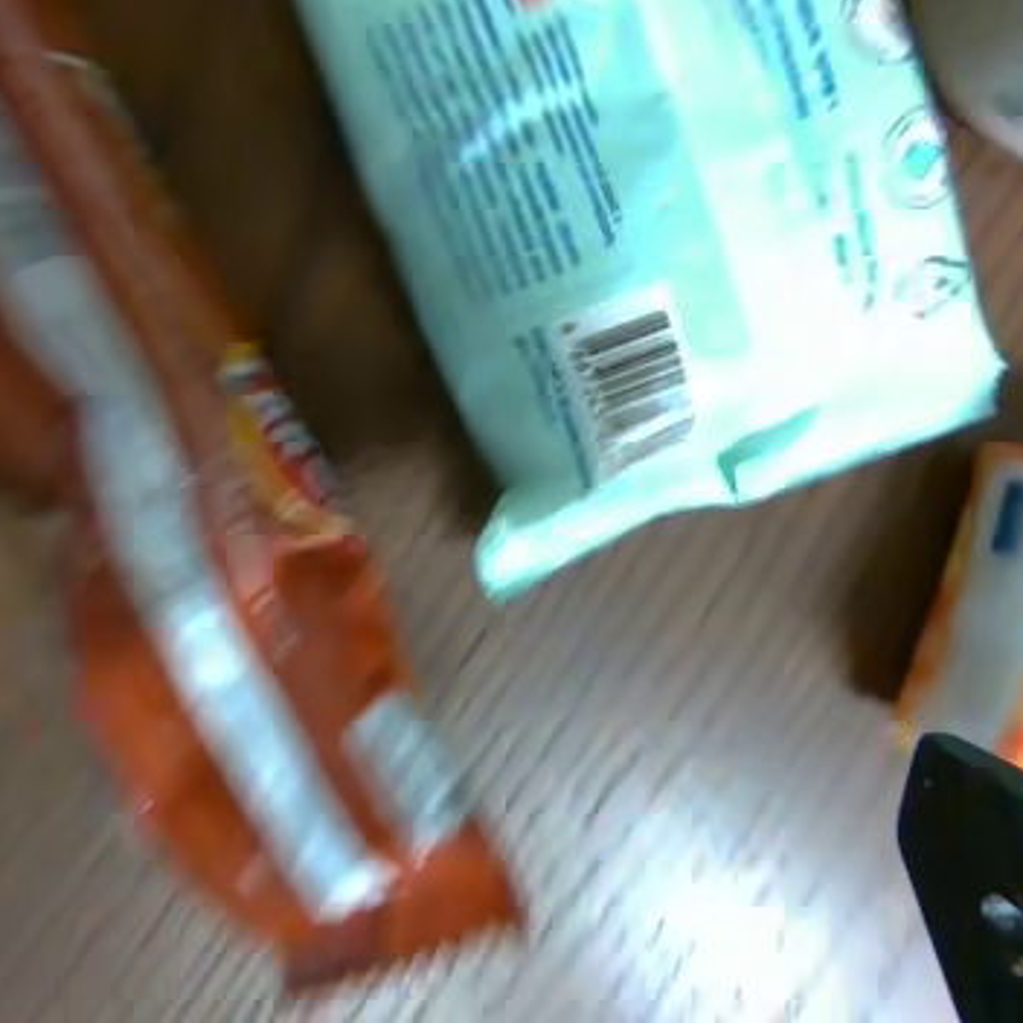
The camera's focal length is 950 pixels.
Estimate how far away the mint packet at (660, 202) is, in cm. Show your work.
Actual size ≈ 7.7 cm
Endpoints: (408, 284), (933, 115)
Size in pixels = √((933 − 408)² + (284 − 115)²) = 552 px
Depth = focal length × actual size ÷ size in pixels = 950 × 7.7 ÷ 552 = 13.3 cm
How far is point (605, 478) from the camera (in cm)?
13.8
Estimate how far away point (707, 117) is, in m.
0.128
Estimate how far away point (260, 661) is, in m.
0.113
